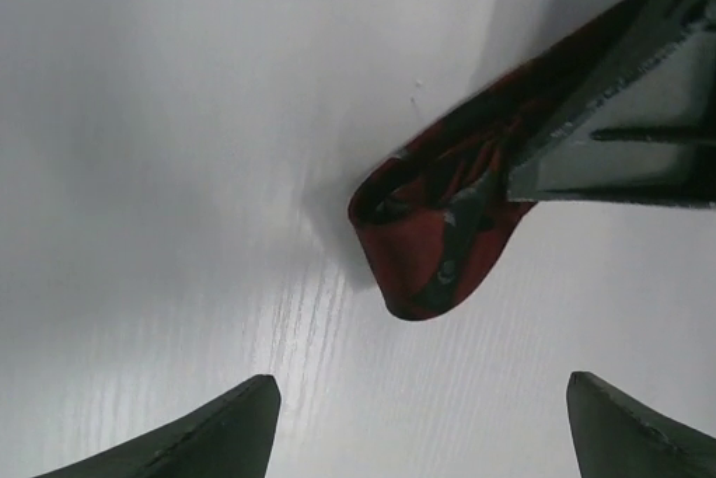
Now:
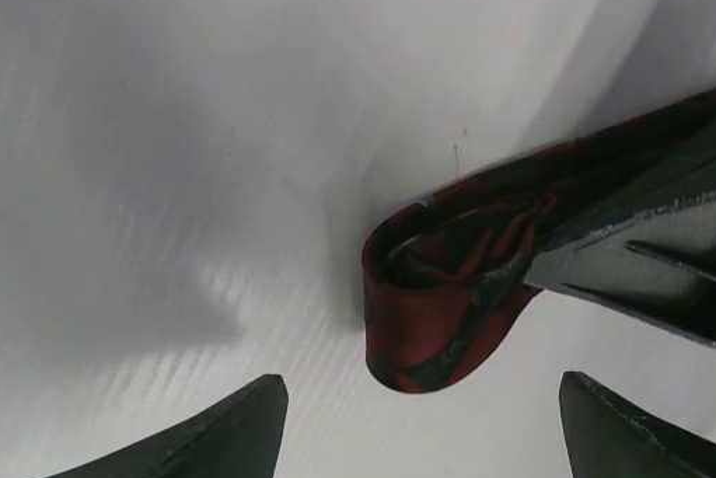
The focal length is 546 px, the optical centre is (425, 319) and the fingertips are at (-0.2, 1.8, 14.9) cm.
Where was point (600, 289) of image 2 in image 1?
[583, 186]
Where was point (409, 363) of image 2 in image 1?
[413, 291]
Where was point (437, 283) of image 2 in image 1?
[415, 215]
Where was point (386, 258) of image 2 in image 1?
[374, 211]
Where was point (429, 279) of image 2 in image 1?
[408, 213]
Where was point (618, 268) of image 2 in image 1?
[594, 161]
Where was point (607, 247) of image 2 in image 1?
[574, 144]
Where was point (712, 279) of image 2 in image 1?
[689, 143]
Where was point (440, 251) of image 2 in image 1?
[421, 192]
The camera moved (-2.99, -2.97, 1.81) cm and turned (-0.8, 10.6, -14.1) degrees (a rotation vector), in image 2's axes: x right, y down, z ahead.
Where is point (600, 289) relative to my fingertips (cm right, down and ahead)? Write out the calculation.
In image 1: (583, 186)
Lens distortion: small
Without the rotation = (583, 186) rotated by (0.8, -10.6, 14.1) degrees = (506, 212)
Shift in x = 506 − 600 = -94 px
Pixels from centre = 506 − 425 = 81 px
Depth = (focal length × move right − pixels from centre × move ahead) ÷ shift = (546 × (-2.99) − 81 × 1.81) ÷ (-94) = (-1632.54 − 146.61) ÷ (-94) = -1779.15 ÷ (-94) = 18.9 cm
Right of the camera = (x − centre x) × depth ÷ focal length = (600 − 425) × 18.9 ÷ 546 = 6.1 cm
Down from the camera = (y − centre y) × depth ÷ focal length = (289 − 319) × 18.9 ÷ 546 = -1.0 cm
Offset = (right, down, depth) − fingertips = (6.1, -1.0, 18.9) − (-0.2, 1.8, 14.9) = (6.3, -2.8, 4.0) cm
Between the fingers? no
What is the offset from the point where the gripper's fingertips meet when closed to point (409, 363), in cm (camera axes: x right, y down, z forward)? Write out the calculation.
In image 1: (413, 291)
Lens distortion: small
Without the rotation = (413, 291) rotated by (0.8, -10.6, 14.1) degrees = (320, 268)
Shift in y = 268 − 363 = -95 px
Pixels from centre = 268 − 319 = -51 px
Depth = (focal length × move down − pixels from centre × move ahead) ÷ shift = (546 × (-2.97) − (-51) × 1.81) ÷ (-95) = (-1621.62 − (-92.31)) ÷ (-95) = -1529.31 ÷ (-95) = 16.1 cm
Right of the camera = (x − centre x) × depth ÷ focal length = (409 − 425) × 16.1 ÷ 546 = -0.5 cm
Down from the camera = (y − centre y) × depth ÷ focal length = (363 − 319) × 16.1 ÷ 546 = 1.3 cm
Offset = (right, down, depth) − fingertips = (-0.5, 1.3, 16.1) − (-0.2, 1.8, 14.9) = (-0.3, -0.5, 1.2) cm
Between the fingers? maybe
